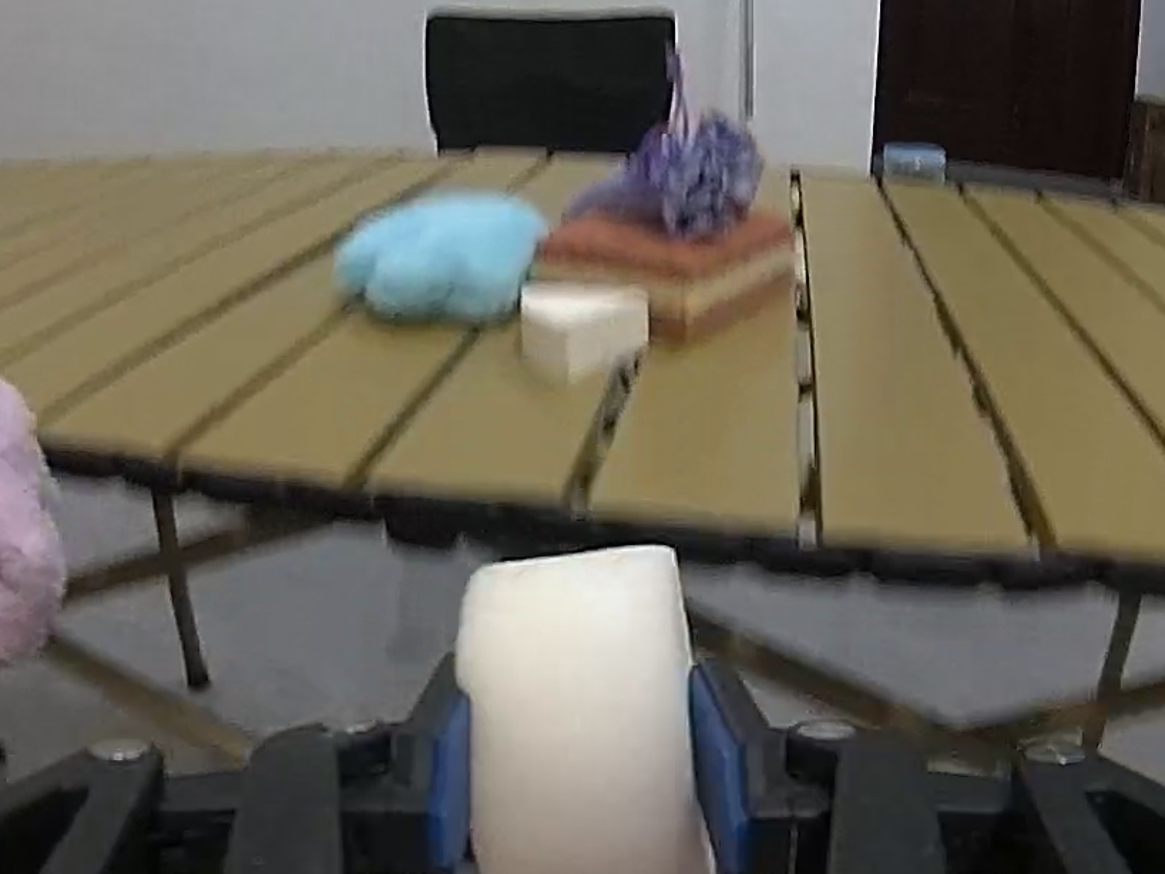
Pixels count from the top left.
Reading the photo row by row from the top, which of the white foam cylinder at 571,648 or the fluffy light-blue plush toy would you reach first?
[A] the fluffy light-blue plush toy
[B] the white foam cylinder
[A]
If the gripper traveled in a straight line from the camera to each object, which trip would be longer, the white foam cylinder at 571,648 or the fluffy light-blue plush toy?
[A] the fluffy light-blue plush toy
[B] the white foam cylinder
[A]
